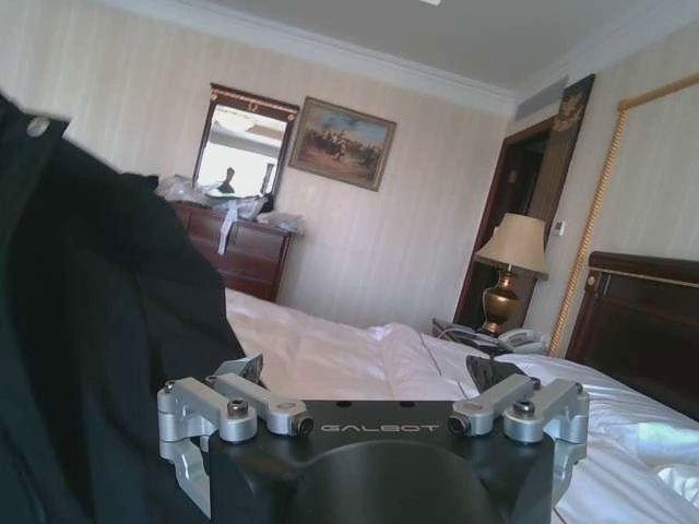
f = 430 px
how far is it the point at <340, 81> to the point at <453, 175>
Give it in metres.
Looks like 1.28 m.
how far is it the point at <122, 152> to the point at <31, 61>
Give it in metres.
Looks like 1.02 m.
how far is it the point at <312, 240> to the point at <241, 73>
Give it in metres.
Looks like 1.54 m.
